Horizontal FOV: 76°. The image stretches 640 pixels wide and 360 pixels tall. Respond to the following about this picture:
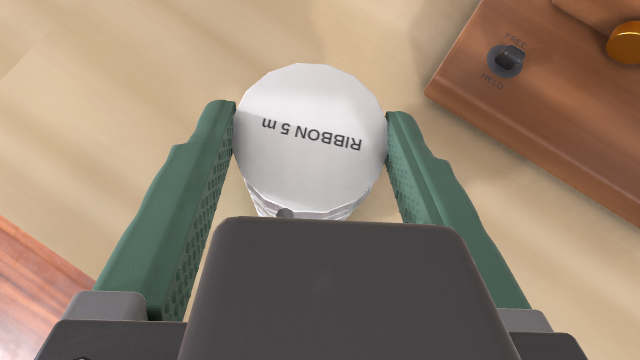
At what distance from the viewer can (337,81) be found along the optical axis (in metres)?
0.161

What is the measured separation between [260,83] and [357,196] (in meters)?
0.057

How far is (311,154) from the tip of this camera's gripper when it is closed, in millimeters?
19

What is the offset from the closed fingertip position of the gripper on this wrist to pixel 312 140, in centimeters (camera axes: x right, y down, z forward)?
(0.1, 0.8, -1.3)

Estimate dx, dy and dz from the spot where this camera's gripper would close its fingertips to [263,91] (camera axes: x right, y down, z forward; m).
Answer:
(-0.018, -0.011, -0.010)

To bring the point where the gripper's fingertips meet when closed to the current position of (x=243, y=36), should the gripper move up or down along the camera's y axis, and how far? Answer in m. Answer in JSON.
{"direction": "up", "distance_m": 0.068}

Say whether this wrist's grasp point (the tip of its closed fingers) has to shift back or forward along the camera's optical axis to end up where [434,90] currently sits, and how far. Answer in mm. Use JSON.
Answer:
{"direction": "forward", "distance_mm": 81}

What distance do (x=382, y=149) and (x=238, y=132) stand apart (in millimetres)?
54

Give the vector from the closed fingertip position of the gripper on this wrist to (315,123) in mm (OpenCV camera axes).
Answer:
(2, 1, -11)

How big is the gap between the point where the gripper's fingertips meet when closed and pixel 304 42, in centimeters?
11.7

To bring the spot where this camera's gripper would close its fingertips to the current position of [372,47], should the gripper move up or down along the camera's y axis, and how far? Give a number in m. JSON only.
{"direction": "up", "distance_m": 0.063}

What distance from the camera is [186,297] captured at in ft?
0.307

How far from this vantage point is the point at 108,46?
252 millimetres

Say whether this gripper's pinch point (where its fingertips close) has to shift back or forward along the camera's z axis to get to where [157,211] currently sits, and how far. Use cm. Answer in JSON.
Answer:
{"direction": "back", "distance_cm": 6.8}

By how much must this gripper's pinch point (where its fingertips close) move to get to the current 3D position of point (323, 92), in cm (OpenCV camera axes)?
(0.5, -1.1, -0.8)

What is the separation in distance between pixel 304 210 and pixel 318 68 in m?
0.056

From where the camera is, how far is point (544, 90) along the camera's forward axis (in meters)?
0.240

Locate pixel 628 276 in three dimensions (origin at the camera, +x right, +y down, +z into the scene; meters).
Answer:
(0.182, 0.057, 0.244)

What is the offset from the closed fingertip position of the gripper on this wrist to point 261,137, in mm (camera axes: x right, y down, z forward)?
(-18, 7, -14)

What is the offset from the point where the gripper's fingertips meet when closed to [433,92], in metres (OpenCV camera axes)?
(0.073, -0.031, 0.083)
